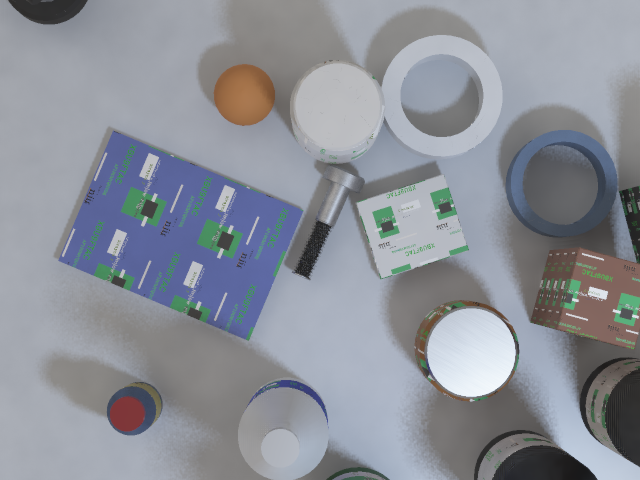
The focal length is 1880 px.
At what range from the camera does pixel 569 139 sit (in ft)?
5.635

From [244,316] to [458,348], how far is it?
0.724 ft

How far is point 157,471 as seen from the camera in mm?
1760

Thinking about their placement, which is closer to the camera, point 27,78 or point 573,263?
point 573,263

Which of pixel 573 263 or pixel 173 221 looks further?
pixel 173 221

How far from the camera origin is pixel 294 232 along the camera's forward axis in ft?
5.788

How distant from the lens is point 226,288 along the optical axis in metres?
1.753

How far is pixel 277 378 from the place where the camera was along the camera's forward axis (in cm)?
176.2

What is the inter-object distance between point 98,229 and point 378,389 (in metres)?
0.301

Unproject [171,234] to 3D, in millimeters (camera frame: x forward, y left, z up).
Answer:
(1754, 138, 5)

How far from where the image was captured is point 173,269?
1754mm

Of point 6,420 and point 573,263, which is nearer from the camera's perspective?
point 573,263

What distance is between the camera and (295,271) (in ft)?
5.721

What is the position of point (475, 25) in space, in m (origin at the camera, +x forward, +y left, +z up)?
(1.768, -0.146, 0.201)

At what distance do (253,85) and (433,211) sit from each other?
202 millimetres

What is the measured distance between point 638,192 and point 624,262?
0.121m

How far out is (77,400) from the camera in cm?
176.1
